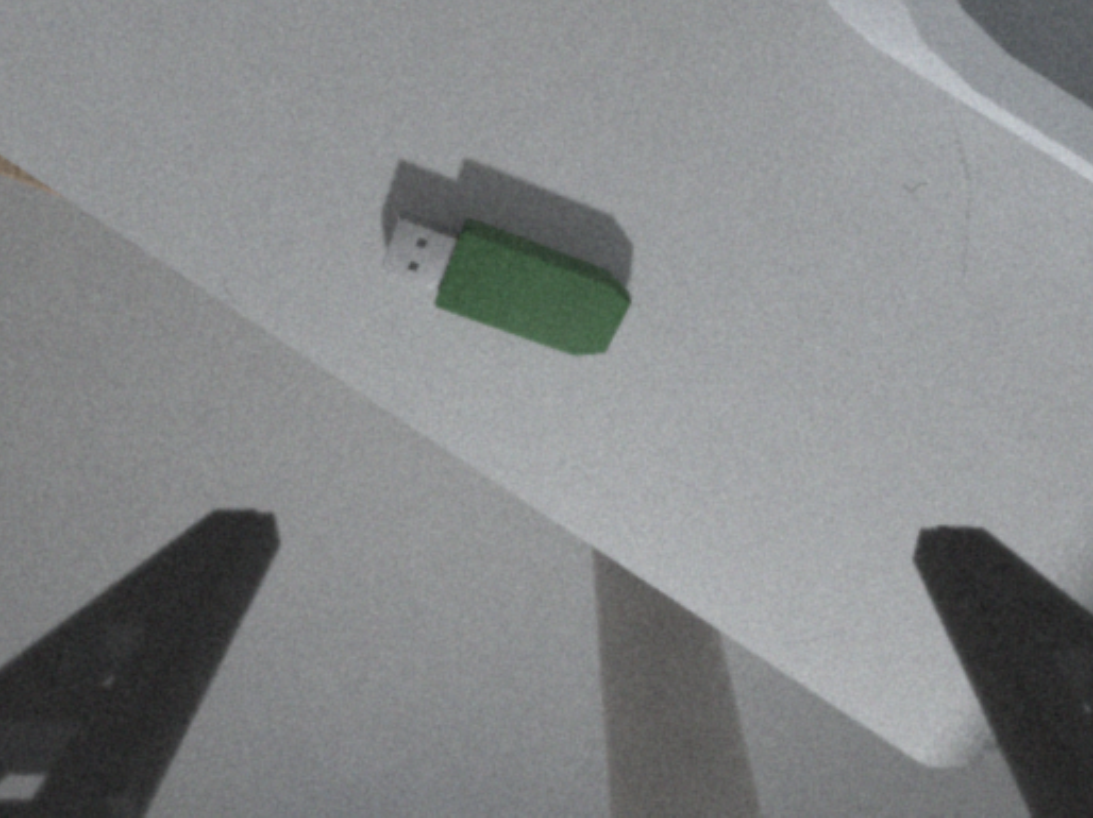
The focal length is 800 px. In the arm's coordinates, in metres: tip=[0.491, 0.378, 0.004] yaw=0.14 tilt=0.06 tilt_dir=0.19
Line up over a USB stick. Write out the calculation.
USB stick: at (511, 283)
Where the gripper would land: (573, 233)
Gap right in the image ≈ -0.013 m
Gap up in the image ≈ -0.007 m
Image right, in the arm's axes = (cos(yaw), sin(yaw)) = (cos(0.14), sin(0.14)) = (0.990, 0.140)
Image up, in the arm's axes = (-sin(yaw), cos(yaw)) = (-0.140, 0.990)
Move = gap right × image right + gap up × image up = -0.013 × (0.990, 0.140) + (-0.007) × (-0.140, 0.990) = (-0.012, -0.009) m
New position = tip + move = (0.491, 0.378) + (-0.012, -0.009) = (0.479, 0.369) m
Distance to move = √((-0.012)² + (-0.009)²) = 0.015 m
Already lined up (within 0.02 m)? 0.015 < 0.02, so yes
